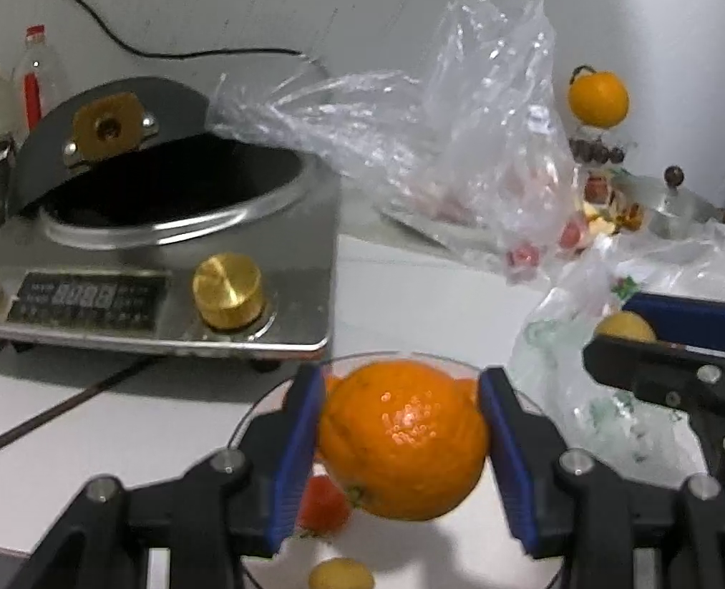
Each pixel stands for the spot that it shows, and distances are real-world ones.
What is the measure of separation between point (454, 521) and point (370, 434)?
5.50 inches

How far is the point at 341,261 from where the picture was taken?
431 mm

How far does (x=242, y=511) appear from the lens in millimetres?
71

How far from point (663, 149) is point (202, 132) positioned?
83.8 cm

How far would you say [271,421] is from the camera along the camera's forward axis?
0.10m

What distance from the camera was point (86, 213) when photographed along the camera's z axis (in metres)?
0.30

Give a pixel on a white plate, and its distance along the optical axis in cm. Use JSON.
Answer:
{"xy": [472, 587], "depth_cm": 16.5}

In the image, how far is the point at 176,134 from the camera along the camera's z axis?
37.2 centimetres

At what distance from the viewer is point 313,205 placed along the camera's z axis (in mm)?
340

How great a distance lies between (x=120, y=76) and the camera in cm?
53.4

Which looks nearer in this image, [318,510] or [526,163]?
[318,510]

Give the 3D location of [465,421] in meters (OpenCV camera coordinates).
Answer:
(0.024, 0.030, 0.099)

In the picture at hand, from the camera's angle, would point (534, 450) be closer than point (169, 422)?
Yes

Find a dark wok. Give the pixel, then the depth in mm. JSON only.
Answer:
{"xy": [174, 191], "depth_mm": 322}

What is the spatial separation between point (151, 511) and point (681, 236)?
551 mm

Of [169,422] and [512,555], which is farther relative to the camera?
[169,422]

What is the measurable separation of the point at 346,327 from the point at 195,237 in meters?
0.14

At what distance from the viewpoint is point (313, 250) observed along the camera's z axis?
284 millimetres

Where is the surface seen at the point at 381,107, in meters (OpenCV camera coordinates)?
(0.018, -0.206, 0.453)
